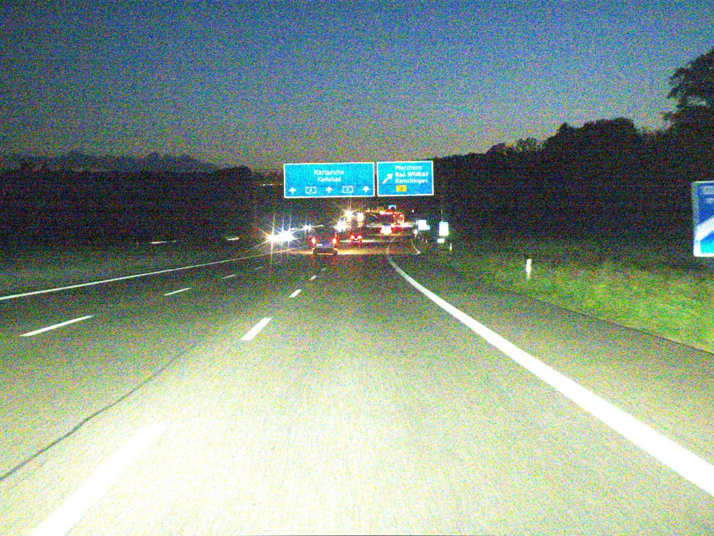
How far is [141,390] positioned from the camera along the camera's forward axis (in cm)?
1550

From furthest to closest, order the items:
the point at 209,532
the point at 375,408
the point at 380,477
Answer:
1. the point at 375,408
2. the point at 380,477
3. the point at 209,532

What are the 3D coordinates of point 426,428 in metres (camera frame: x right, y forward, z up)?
(0.57, 12.51, -1.30)

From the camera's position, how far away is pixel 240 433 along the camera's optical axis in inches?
481

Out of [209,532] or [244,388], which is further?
[244,388]

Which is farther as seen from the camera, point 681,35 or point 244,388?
point 681,35

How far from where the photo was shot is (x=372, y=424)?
42.0 feet

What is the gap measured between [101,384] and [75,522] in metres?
7.87

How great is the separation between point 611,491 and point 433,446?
2174 mm

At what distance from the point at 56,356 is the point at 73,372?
7.55ft

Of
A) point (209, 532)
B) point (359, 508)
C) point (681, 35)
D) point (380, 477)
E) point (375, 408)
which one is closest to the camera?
point (209, 532)

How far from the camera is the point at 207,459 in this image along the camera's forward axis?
10690 mm

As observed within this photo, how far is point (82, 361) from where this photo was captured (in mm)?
19052

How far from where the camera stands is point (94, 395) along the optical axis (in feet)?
49.1

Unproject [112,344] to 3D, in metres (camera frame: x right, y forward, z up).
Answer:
(-3.52, 22.06, -1.10)

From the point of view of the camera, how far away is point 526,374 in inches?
702

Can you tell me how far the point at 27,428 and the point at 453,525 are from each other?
522 centimetres

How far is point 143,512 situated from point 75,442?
3004mm

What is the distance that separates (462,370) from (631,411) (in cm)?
452

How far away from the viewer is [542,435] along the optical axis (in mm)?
12090

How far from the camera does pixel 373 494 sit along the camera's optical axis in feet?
30.8

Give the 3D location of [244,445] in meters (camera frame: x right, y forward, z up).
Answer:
(-0.84, 11.44, -1.32)

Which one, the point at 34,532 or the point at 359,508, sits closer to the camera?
the point at 34,532
